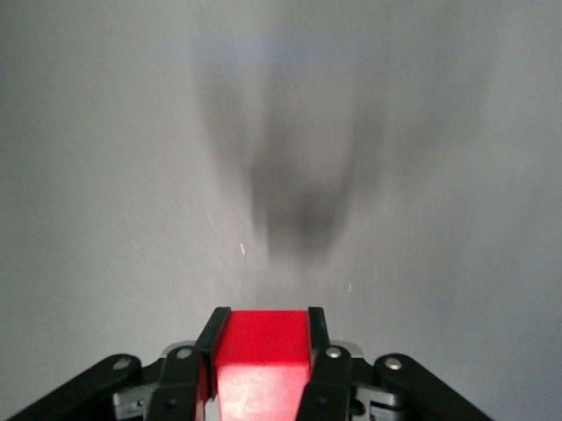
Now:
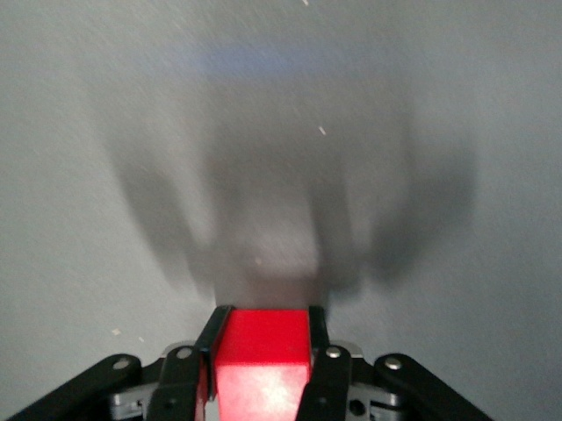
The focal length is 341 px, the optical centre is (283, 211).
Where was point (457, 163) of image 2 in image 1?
hidden
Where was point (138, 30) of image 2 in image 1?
[250, 276]
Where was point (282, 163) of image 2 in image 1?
hidden
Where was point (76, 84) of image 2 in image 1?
[205, 291]
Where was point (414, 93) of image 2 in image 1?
[392, 333]
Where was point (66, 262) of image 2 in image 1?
hidden
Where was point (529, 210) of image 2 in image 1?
hidden
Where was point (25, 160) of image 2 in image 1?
[158, 318]
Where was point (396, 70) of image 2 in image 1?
[385, 321]
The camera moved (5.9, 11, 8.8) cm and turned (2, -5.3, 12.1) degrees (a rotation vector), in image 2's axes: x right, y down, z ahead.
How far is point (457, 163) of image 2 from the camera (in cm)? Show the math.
In image 1: hidden, so can't triangulate
Estimated depth ≈ 13.0 cm
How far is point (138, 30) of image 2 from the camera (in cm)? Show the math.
In image 1: (250, 276)
Lens distortion: small
Without the rotation = (250, 276) rotated by (-2, 5.3, -12.1) degrees = (297, 290)
Parallax in y = 290 − 30 = 260 px
Pixels from centre = 290 − 211 = 79 px
Depth = (focal length × move down − pixels from centre × move ahead) ÷ parallax = (341 × 11 − 79 × 8.8) ÷ 260 = (3751 − 695.2) ÷ 260 = 3055.8 ÷ 260 = 11.8 cm
